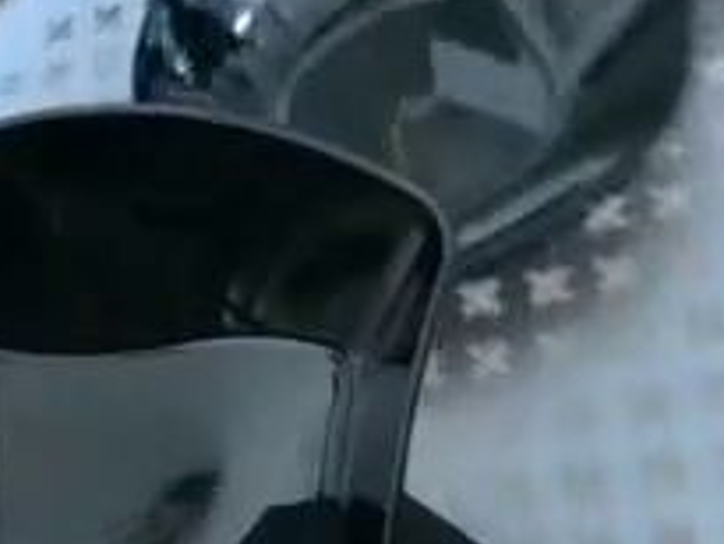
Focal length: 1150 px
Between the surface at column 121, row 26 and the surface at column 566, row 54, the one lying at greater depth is the surface at column 121, row 26.
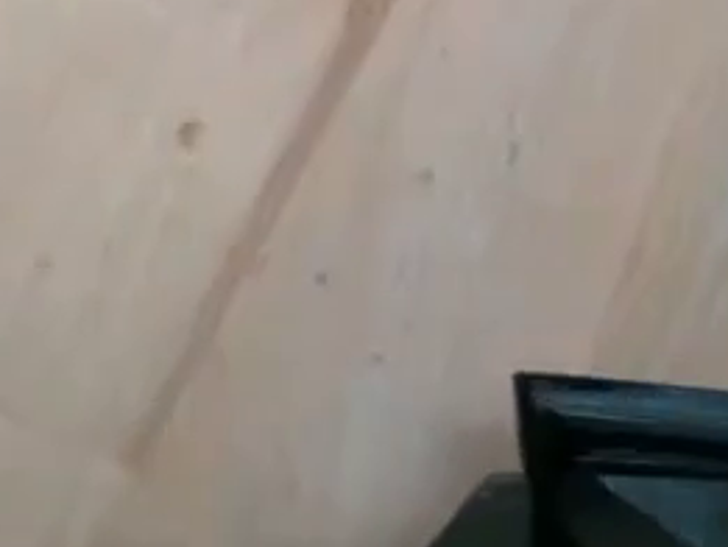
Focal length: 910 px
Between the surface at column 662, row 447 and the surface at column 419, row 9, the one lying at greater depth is the surface at column 419, row 9.
